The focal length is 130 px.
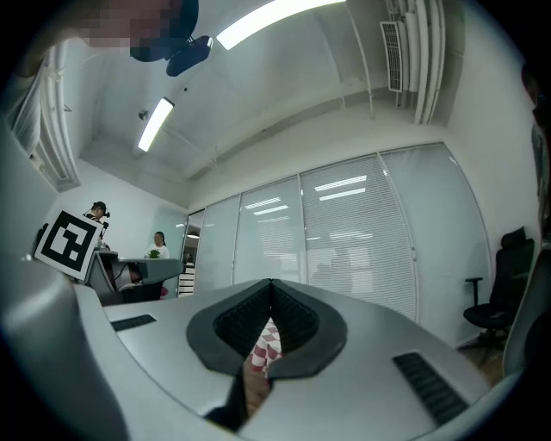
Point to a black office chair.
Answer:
(492,297)

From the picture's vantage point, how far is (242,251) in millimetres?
1857

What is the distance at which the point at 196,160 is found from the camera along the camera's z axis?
284.0cm

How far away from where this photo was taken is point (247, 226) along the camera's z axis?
6.458ft

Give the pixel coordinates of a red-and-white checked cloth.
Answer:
(270, 339)

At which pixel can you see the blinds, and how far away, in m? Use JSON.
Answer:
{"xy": [361, 241], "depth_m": 1.183}

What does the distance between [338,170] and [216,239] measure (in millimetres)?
2274

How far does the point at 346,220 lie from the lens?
1.32 m

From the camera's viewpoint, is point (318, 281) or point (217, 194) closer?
point (318, 281)

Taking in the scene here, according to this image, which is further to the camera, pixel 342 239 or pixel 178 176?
pixel 178 176

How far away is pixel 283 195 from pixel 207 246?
1.72 metres

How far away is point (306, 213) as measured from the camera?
5.202 feet

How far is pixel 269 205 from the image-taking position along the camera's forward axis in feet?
6.25

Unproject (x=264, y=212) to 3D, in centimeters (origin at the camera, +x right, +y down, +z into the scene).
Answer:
(-16.6, -7.1, 190.4)

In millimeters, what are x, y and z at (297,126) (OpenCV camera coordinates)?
(421, -1782, 2225)

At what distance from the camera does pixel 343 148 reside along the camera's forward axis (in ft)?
5.25

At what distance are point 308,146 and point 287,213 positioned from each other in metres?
1.16

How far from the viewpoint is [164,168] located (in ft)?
9.48

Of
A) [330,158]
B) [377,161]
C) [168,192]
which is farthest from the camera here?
[168,192]

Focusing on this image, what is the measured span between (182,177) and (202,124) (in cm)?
188.6
